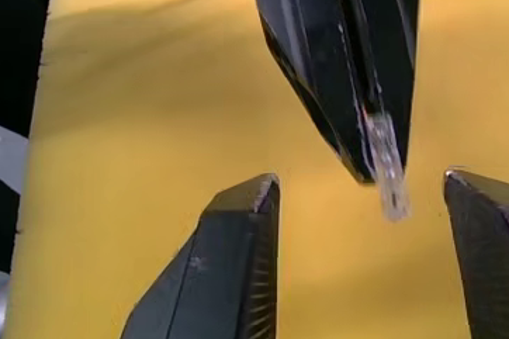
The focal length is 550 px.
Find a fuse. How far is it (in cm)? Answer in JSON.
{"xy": [387, 165], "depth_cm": 9.8}
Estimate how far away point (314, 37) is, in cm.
10.3
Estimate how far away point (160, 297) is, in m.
0.066
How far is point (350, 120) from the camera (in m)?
0.100
